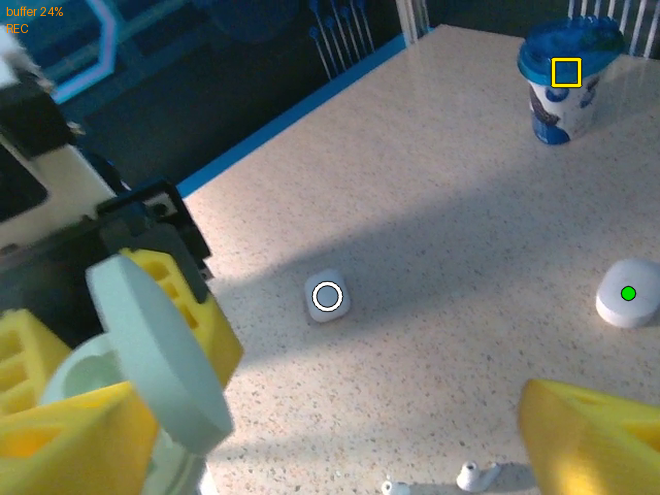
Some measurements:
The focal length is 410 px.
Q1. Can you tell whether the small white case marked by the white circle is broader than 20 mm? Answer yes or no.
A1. Yes

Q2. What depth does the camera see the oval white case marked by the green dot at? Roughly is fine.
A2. 313 mm

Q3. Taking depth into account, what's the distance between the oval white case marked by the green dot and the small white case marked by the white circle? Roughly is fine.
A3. 260 mm

